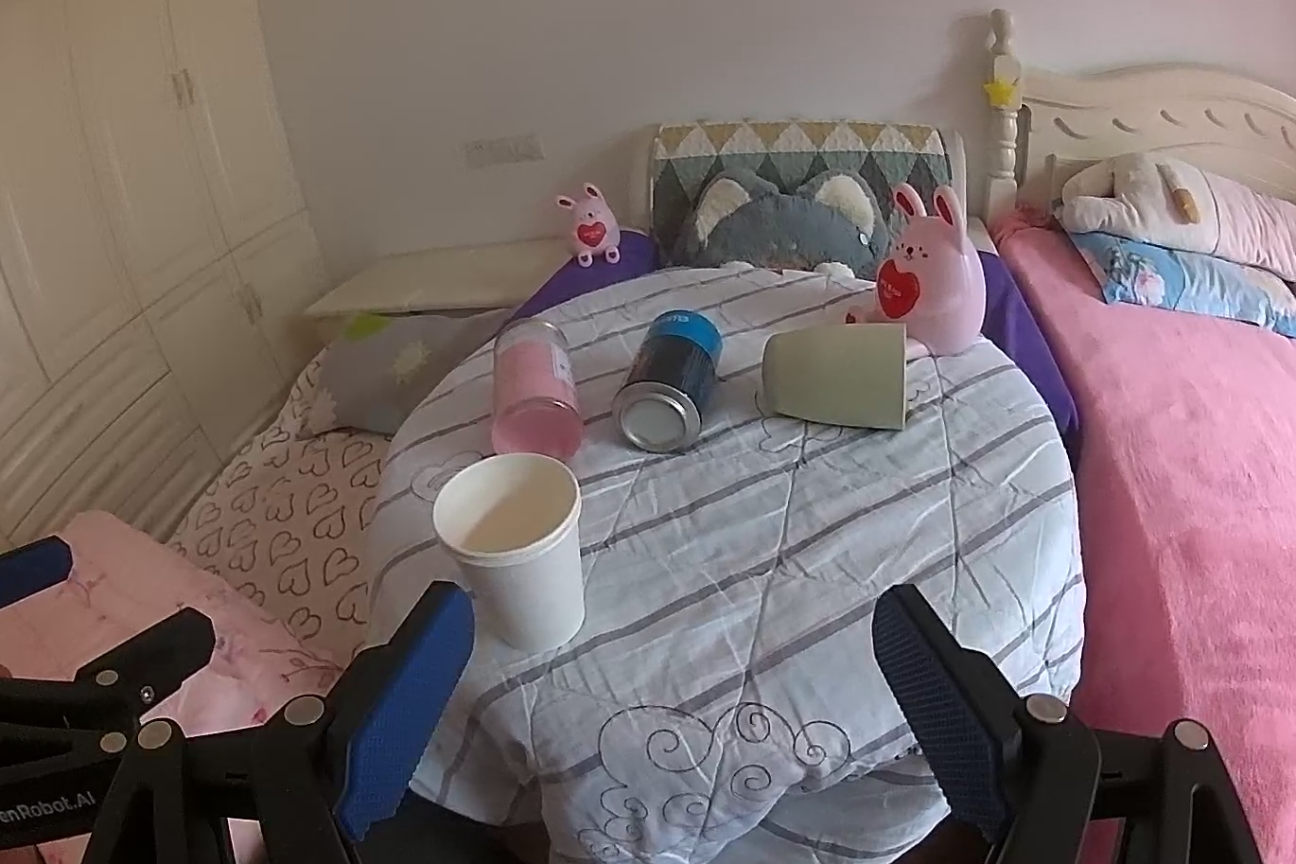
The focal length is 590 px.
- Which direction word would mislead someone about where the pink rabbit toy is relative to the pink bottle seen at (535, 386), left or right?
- left
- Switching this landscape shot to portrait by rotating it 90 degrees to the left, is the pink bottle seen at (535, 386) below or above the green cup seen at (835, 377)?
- below
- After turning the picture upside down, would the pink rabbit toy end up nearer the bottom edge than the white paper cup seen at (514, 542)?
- yes
